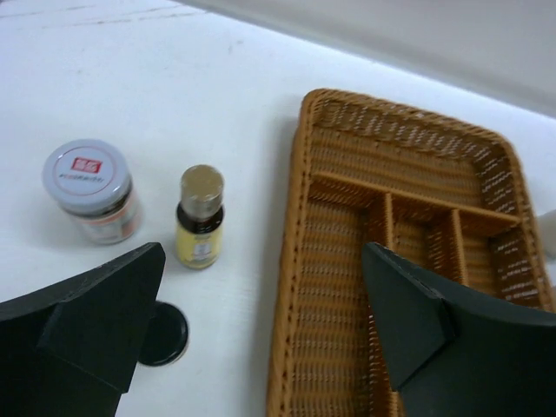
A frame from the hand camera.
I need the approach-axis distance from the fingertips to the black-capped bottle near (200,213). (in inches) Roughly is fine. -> approx. 3 inches
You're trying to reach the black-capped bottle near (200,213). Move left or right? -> left
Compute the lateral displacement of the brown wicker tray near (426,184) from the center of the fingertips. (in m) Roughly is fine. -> right by 0.21 metres
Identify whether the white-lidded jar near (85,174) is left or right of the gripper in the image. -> left
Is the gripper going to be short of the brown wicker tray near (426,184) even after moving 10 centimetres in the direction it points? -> yes
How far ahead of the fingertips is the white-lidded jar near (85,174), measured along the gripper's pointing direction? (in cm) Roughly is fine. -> approx. 11 centimetres
